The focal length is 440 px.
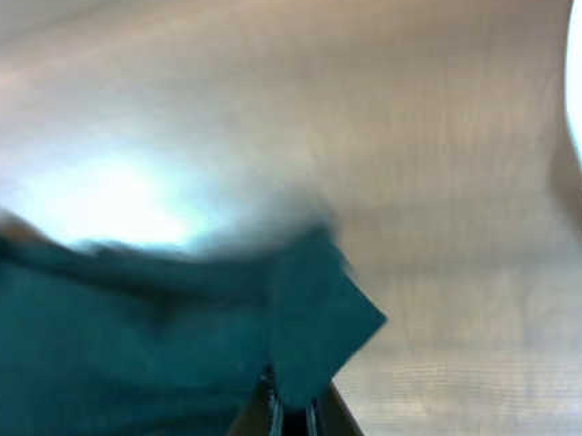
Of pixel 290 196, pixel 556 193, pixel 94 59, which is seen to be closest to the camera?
pixel 556 193

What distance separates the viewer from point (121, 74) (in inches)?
16.25

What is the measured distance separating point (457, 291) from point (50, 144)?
1.279 ft

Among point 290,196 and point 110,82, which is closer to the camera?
point 290,196

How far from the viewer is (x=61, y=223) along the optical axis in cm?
41.8

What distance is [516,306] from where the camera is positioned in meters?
0.301

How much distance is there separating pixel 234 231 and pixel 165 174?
0.084 m

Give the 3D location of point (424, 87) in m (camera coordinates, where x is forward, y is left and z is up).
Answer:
(0.332, -0.102, 0.099)

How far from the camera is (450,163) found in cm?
32.2

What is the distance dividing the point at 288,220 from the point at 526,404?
21.4 centimetres

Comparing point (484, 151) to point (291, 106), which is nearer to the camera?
point (484, 151)

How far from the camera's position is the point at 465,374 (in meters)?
0.306

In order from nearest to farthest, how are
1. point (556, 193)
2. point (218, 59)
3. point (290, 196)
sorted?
point (556, 193) < point (290, 196) < point (218, 59)

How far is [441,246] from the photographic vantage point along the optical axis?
319 millimetres

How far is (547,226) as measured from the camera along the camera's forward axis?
300 mm

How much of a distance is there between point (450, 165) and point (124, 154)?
0.282 m

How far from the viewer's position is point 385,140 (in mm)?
337

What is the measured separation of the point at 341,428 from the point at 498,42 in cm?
33.5

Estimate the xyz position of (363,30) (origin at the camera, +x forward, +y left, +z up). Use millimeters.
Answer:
(350, -58, 149)

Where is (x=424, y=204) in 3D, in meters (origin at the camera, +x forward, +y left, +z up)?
(0.325, -0.100, 0.010)

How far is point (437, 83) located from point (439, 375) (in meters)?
0.215

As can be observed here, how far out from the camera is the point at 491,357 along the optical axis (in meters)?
0.303
